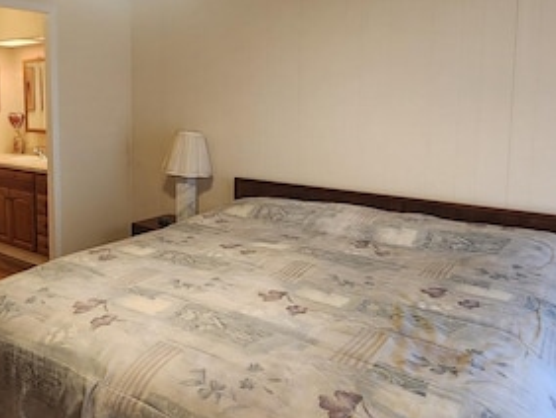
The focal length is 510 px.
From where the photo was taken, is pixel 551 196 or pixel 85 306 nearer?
pixel 85 306

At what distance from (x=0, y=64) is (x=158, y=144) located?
7.27 ft

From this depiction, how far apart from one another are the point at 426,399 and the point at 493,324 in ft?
1.86

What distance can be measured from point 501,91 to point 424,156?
0.54 m

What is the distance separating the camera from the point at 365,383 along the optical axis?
1.44 meters

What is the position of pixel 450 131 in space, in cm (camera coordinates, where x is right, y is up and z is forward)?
(95, 47, 309)

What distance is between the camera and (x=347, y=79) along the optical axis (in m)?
3.32

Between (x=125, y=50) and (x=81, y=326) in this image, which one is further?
(x=125, y=50)

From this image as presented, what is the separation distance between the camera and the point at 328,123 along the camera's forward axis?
3428mm

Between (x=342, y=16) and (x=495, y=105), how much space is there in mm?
1054

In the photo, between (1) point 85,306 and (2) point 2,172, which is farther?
(2) point 2,172

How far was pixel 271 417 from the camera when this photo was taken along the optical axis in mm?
1291

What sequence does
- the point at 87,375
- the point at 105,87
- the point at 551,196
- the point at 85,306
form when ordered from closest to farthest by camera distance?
1. the point at 87,375
2. the point at 85,306
3. the point at 551,196
4. the point at 105,87

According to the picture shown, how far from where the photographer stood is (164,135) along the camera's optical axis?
4.19m

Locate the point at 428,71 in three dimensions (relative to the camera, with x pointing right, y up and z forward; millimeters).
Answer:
(849, 816, 3086)

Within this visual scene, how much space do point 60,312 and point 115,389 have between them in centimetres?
45

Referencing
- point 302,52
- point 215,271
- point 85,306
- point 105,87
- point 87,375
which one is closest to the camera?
point 87,375

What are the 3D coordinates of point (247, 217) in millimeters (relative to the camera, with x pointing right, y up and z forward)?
(-220, -40, 3272)

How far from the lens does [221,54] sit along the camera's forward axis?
147 inches

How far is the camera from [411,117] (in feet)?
10.4

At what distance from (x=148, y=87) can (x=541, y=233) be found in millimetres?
3002

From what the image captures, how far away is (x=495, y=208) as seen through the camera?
9.95ft

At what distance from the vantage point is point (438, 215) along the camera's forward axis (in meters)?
3.15
